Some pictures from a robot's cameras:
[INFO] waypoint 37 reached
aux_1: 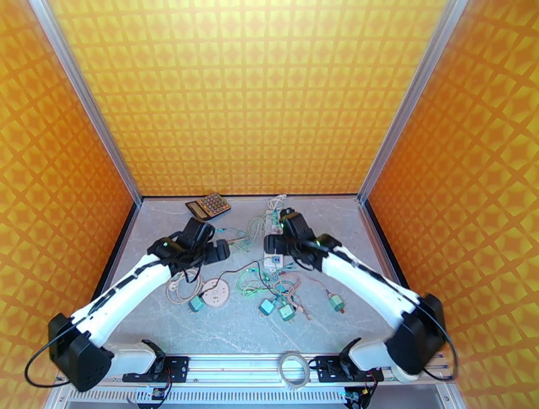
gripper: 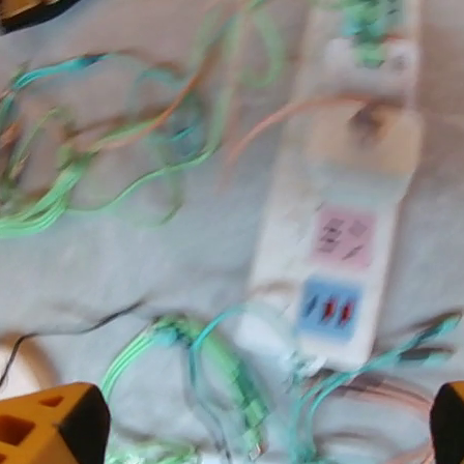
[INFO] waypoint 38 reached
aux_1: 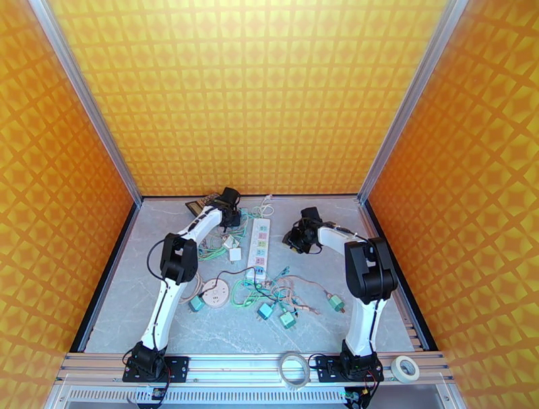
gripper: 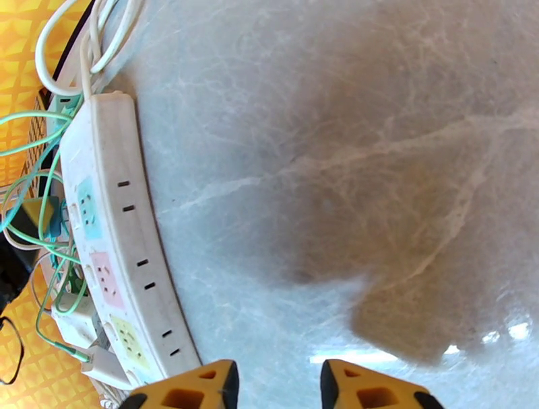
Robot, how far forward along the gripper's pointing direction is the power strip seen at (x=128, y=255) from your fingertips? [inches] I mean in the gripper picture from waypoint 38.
Around 1.9 in.
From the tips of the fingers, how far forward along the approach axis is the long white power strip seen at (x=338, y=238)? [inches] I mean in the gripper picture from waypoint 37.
Around 5.9 in.
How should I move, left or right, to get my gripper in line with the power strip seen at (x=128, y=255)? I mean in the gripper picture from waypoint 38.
Left.
